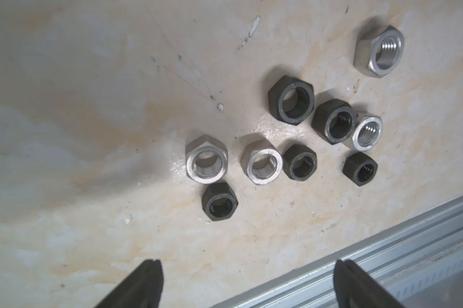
Between the black nut at (296, 100) and the silver nut at (379, 51), which sits closer to the tool tip?
Nearer: the black nut

